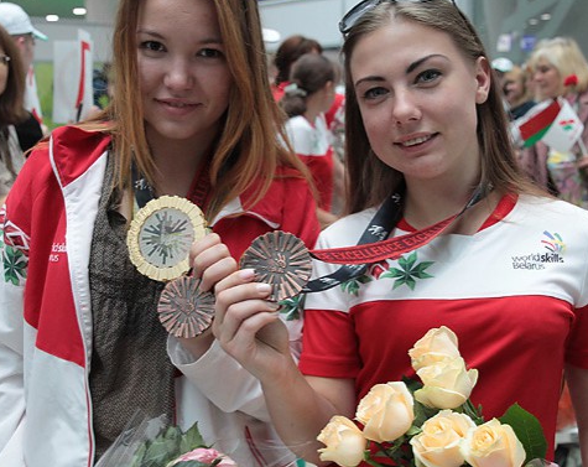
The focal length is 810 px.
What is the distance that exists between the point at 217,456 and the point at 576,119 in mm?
3621

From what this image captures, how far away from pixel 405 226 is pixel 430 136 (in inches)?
7.9

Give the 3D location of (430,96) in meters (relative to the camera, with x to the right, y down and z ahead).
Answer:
(0.22, -0.22, 1.29)

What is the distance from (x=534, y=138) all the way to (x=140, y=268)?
117 inches

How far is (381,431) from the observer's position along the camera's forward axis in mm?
940

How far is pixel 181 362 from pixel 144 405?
0.11 m

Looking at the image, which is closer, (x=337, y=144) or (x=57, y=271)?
(x=57, y=271)

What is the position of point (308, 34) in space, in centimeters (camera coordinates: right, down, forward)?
(22, -294, 1199)

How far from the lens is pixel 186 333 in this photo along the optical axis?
116 centimetres

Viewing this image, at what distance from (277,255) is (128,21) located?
51cm

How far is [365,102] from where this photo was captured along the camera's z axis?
1.34m

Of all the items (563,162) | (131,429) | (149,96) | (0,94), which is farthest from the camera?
(563,162)

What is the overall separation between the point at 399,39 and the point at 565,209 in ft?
1.32

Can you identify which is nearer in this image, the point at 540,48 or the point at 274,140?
the point at 274,140

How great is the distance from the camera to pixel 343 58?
1445mm

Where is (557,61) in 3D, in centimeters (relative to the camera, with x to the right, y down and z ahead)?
(168, -110, 520)

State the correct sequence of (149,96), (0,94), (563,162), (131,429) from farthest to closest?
(563,162) > (0,94) > (149,96) > (131,429)

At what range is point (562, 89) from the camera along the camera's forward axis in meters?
5.22

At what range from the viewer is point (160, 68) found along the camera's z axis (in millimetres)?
1337

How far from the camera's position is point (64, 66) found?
3.77 meters

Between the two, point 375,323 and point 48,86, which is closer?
point 375,323

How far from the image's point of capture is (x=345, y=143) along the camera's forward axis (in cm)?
154

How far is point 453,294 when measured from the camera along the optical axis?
1.30 meters
